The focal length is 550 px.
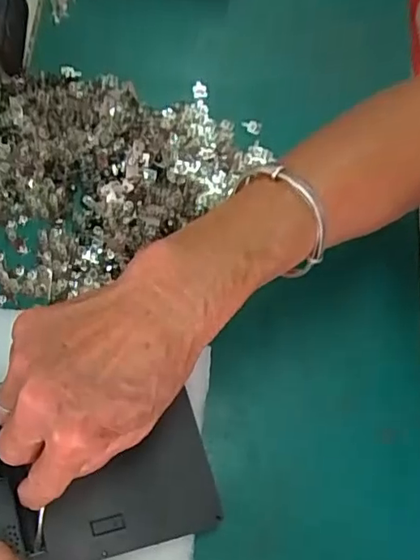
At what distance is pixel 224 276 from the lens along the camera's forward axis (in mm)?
261

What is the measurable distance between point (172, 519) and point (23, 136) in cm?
28.3

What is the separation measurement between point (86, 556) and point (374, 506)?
19.2 cm

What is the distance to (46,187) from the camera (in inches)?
15.35

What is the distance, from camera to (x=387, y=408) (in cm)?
36.8

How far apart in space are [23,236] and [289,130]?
485mm

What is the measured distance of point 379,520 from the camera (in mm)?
351

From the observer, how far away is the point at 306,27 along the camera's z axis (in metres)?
0.650

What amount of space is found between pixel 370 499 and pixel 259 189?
212mm

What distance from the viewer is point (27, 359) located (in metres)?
0.234

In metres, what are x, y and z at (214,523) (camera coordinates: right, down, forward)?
(0.003, 0.142, 0.300)

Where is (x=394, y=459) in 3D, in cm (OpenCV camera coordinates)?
(11.7, 12.0, 36.2)

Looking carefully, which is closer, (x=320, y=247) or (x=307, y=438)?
(x=320, y=247)

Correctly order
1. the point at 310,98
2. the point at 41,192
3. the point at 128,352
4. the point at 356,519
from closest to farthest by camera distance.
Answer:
the point at 128,352
the point at 356,519
the point at 41,192
the point at 310,98

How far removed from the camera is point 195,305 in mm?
253

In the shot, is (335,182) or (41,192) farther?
(41,192)

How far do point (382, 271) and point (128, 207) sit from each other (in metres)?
0.167

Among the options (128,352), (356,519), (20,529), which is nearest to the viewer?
(128,352)

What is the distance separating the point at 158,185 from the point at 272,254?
0.475 feet

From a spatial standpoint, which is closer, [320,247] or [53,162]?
[320,247]

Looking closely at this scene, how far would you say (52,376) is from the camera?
0.227 metres

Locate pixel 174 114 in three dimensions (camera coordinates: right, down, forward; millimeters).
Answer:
(-31, -117, 443)

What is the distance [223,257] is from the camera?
0.266 m
